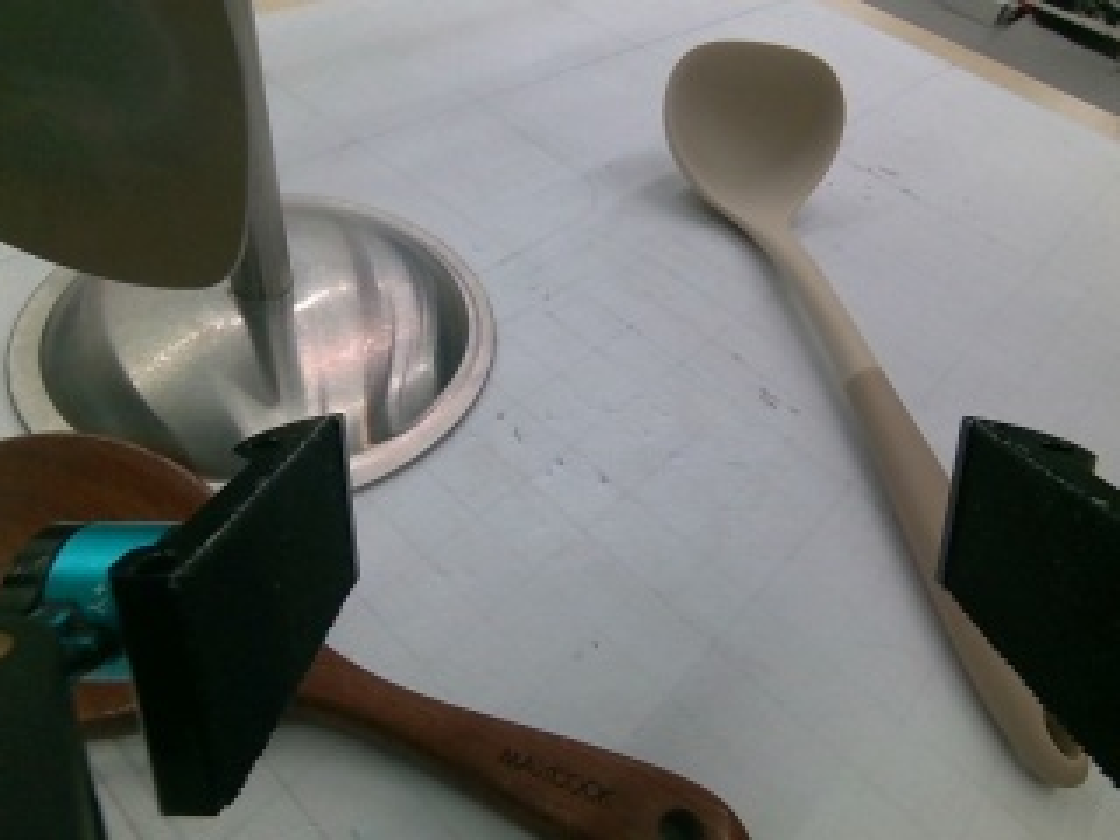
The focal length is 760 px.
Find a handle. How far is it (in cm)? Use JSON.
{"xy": [915, 481], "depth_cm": 23.1}
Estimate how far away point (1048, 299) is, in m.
0.340
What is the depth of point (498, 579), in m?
0.205
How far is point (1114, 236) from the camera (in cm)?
38.9
